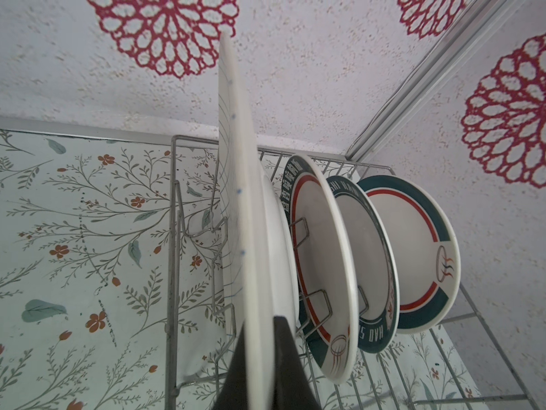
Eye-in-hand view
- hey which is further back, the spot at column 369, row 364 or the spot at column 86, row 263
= spot at column 369, row 364
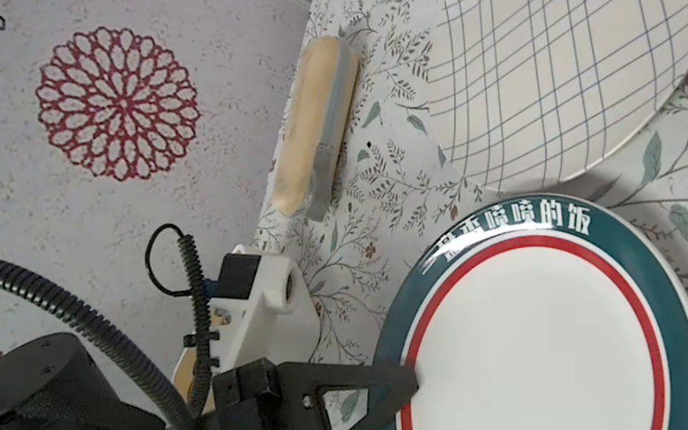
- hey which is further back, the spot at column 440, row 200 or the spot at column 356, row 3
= spot at column 356, row 3
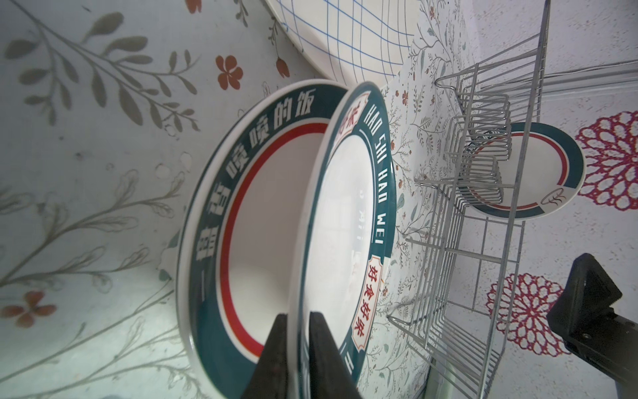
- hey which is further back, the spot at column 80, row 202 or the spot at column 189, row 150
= spot at column 189, row 150
